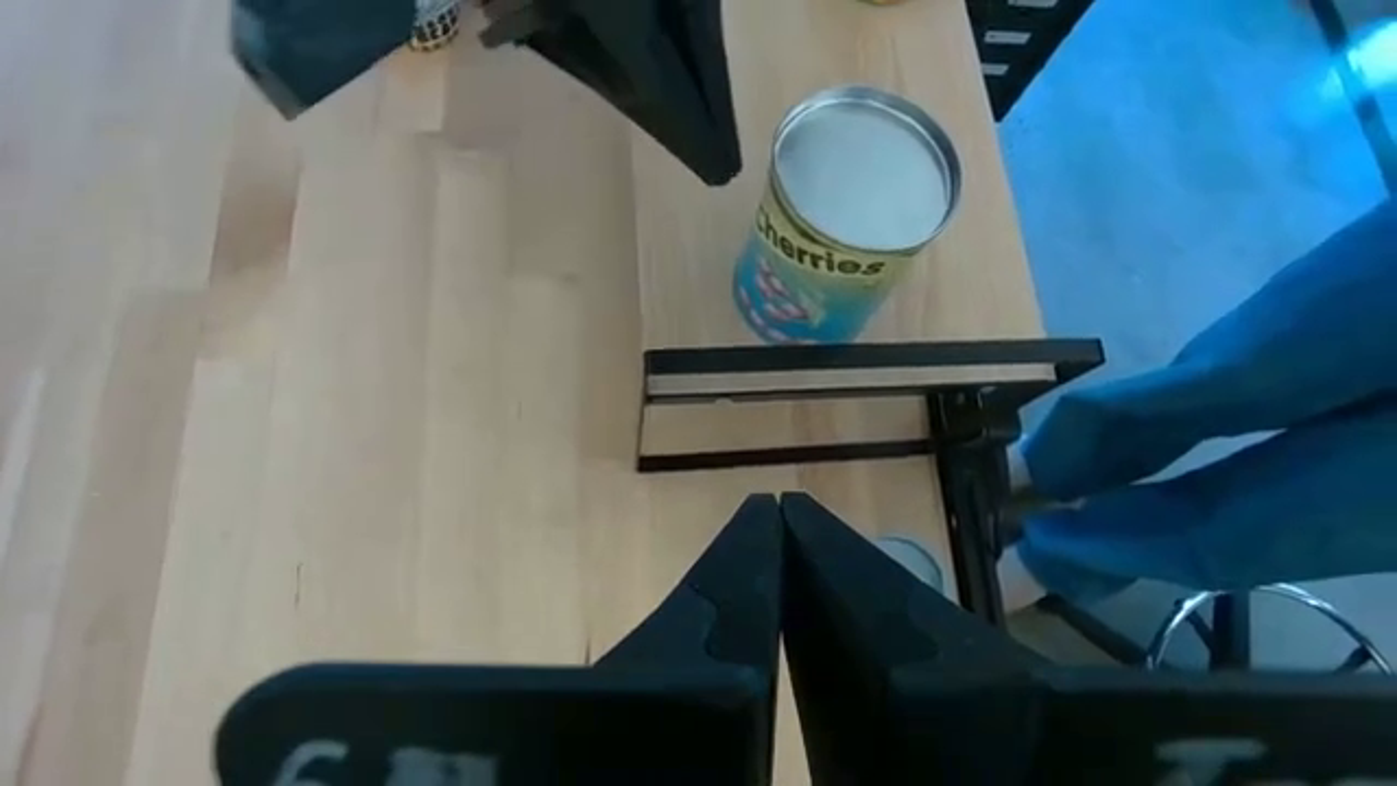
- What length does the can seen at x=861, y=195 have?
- About 4 in, I think.
